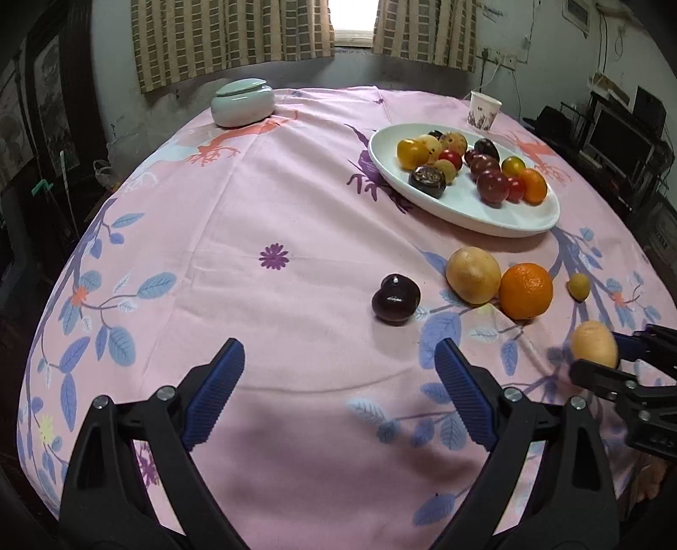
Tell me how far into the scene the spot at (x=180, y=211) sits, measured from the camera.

From the lens, the spot at (x=180, y=211) is about 25.2 centimetres away.

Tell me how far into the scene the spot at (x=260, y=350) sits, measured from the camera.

From the lens, the spot at (x=260, y=350) is about 15.9 centimetres away.

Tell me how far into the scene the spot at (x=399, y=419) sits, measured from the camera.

From the lens, the spot at (x=399, y=419) is about 12.9 centimetres away.

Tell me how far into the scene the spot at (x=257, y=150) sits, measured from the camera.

From the lens, the spot at (x=257, y=150) is about 34.5 centimetres away.

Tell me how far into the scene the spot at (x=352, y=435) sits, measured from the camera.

From the lens, the spot at (x=352, y=435) is about 12.4 centimetres away.

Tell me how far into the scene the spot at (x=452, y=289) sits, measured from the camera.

From the lens, the spot at (x=452, y=289) is about 19.0 centimetres away.

